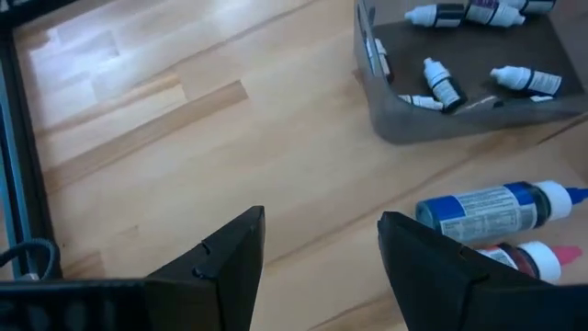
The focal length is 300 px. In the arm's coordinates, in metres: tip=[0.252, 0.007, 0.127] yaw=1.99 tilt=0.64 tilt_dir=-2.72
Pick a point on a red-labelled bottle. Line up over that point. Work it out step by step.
Red-labelled bottle: at (536, 258)
Where the gripper would land: (310, 240)
Gap right in the picture: about 0.143 m
Gap up in the picture: about -0.014 m
Picture right, in the arm's axes = (cos(yaw), sin(yaw)) = (cos(1.99), sin(1.99)) = (-0.407, 0.913)
Picture up, in the arm's axes = (-sin(yaw), cos(yaw)) = (-0.913, -0.407)
Move = gap right * picture right + gap up * picture up = 0.143 * (-0.407, 0.913) + (-0.014) * (-0.913, -0.407) = (-0.045, 0.136) m
Goal = tip + move = (0.252, 0.007) + (-0.045, 0.136) = (0.207, 0.143) m
Distance to move = sqrt((-0.045)^2 + 0.136^2) = 0.143 m
Lined up to begin with (within 0.02 m)? 0.143 >= 0.02, so no
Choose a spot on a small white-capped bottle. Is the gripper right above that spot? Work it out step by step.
Small white-capped bottle: at (521, 78)
Where the gripper would land: (310, 240)
Gap right in the picture: about 0.166 m
Gap up in the picture: about 0.123 m
Picture right, in the arm's axes = (cos(yaw), sin(yaw)) = (cos(1.99), sin(1.99)) = (-0.407, 0.913)
Picture up, in the arm's axes = (-sin(yaw), cos(yaw)) = (-0.913, -0.407)
Move = gap right * picture right + gap up * picture up = 0.166 * (-0.407, 0.913) + 0.123 * (-0.913, -0.407) = (-0.180, 0.101) m
Goal = tip + move = (0.252, 0.007) + (-0.180, 0.101) = (0.072, 0.108) m
Distance to move = sqrt((-0.180)^2 + 0.101^2) = 0.206 m
Lined up (within 0.02 m)? 0.206 >= 0.02, so no
